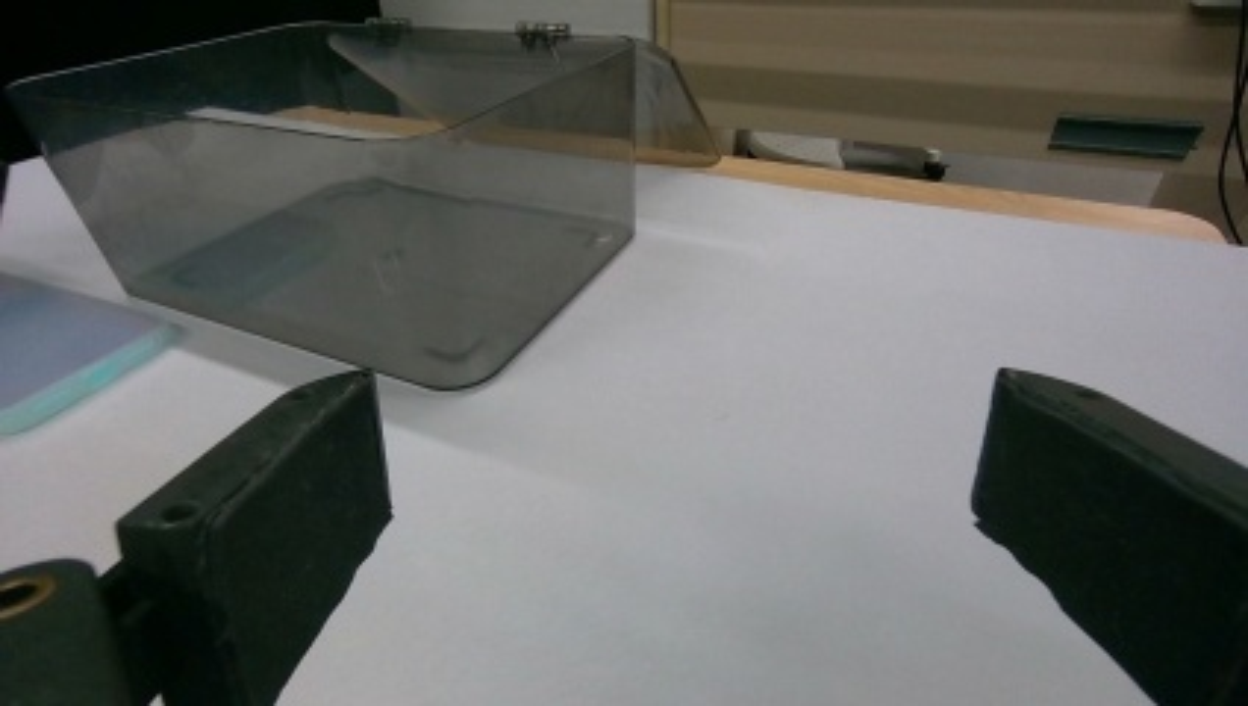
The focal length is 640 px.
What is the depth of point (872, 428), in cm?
22.3
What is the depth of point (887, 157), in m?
1.938
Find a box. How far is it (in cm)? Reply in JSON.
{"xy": [366, 222], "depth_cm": 20.9}
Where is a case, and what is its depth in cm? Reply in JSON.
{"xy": [57, 345], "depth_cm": 28.2}
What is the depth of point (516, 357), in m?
0.263
